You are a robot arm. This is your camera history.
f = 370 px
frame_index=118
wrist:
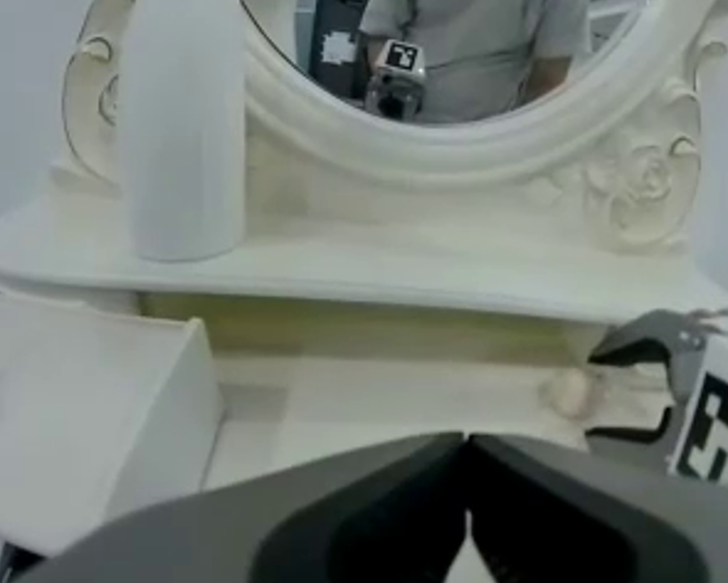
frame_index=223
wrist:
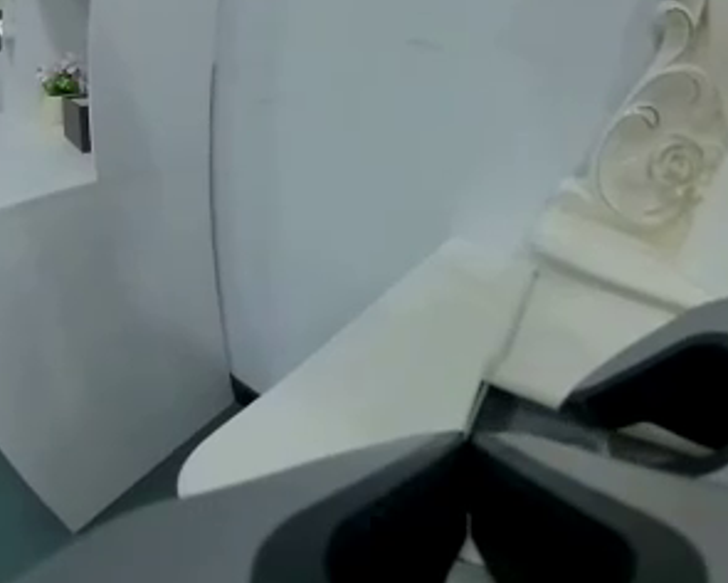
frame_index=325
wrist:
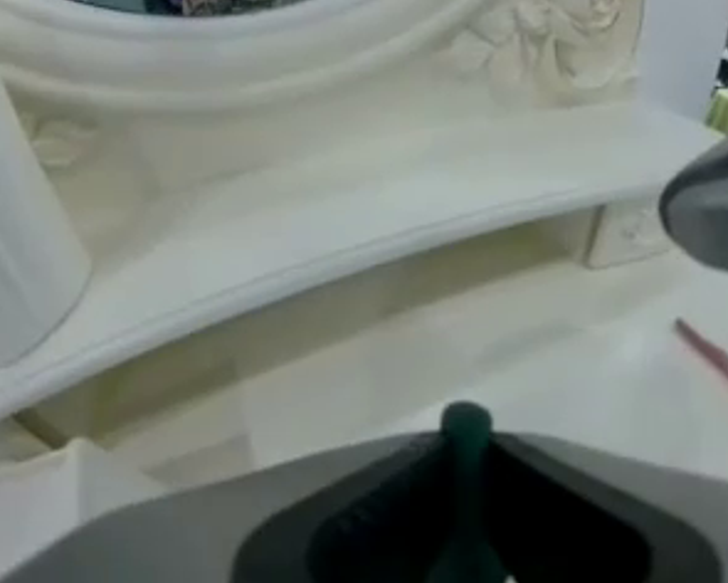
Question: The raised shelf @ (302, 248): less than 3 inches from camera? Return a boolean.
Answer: false

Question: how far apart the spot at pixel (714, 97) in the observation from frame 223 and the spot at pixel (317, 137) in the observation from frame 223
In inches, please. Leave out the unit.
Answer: 22.1

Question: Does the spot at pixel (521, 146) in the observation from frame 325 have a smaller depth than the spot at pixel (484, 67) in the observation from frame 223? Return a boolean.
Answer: true

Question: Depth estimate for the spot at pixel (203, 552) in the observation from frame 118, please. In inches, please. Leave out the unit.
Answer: 2.0

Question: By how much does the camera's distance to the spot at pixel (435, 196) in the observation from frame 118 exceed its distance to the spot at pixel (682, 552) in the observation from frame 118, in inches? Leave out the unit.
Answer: 11.7

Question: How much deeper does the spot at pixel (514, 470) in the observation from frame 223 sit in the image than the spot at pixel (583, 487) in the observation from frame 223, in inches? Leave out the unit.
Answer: 0.8

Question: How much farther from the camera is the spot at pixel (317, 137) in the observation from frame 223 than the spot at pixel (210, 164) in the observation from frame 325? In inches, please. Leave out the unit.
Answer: 14.0

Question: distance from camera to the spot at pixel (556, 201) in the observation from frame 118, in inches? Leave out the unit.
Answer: 13.0

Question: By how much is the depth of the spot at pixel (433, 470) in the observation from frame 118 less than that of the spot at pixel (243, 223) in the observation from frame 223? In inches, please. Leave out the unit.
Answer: 27.3

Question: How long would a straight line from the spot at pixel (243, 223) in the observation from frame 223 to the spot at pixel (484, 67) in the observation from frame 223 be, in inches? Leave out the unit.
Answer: 22.6

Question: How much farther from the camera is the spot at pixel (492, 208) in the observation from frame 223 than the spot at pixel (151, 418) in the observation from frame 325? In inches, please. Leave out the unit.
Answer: 9.5

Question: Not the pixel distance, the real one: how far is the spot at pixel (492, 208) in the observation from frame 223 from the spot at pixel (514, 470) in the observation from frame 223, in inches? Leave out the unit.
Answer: 17.5

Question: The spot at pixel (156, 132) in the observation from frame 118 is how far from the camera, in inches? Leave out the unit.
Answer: 8.7

